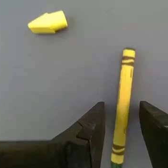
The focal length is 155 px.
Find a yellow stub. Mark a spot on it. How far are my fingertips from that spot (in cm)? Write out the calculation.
Where the fingertips would meet: pixel (121, 111), depth ≈ 10.9 cm
Yellow stub: pixel (48, 22), depth ≈ 10.4 cm
Ahead = object depth - fingertip depth = 10.4 - 10.9 = -0.5 cm
Right of the fingertips ≈ -5.0 cm
Down from the fingertips ≈ -6.1 cm
Total distance = √(ahead² + right² + down²) = √((-0.5)² + (-5.0)² + (-6.1)²) = 7.9 cm
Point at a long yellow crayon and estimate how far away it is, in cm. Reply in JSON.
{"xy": [126, 80], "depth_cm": 10.7}
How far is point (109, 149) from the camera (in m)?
0.110
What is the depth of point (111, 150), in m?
0.110
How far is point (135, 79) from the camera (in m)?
0.113
